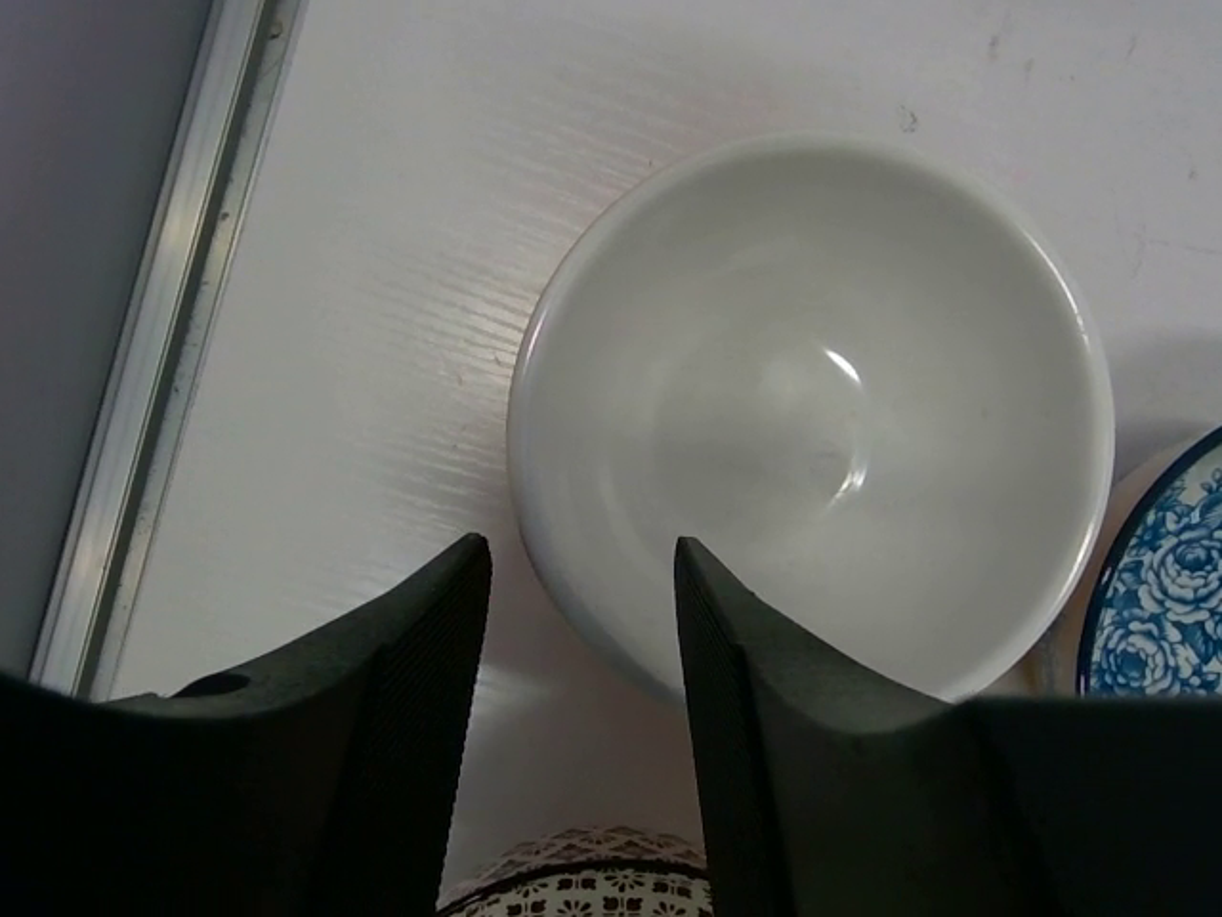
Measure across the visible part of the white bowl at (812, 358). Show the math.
Physical span: about 11.9 cm
Opposite edges: (510, 414), (1112, 419)
Apparent span = sqrt((1112 - 510)^2 + (419 - 414)^2) = 602 px
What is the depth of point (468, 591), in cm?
12.8
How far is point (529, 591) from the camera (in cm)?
19.5
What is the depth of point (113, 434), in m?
0.207
